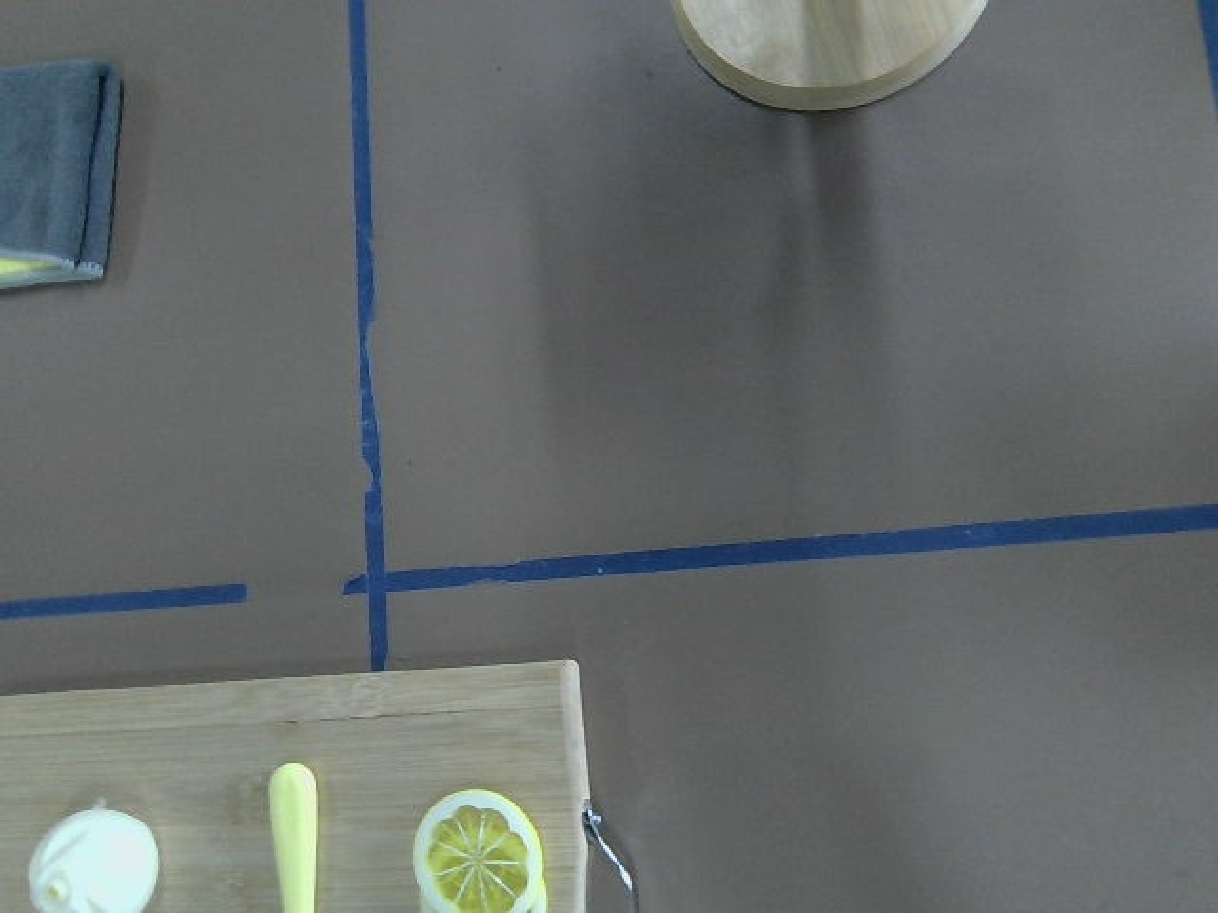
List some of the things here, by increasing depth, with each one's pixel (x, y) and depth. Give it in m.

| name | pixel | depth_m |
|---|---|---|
| lemon slice | [474, 851] | 0.384 |
| metal wire hook | [592, 820] | 0.386 |
| yellow plastic handle | [292, 788] | 0.405 |
| white round object | [94, 860] | 0.406 |
| round wooden board | [783, 54] | 0.408 |
| wooden cutting board | [195, 763] | 0.428 |
| blue folded cloth | [59, 122] | 0.490 |

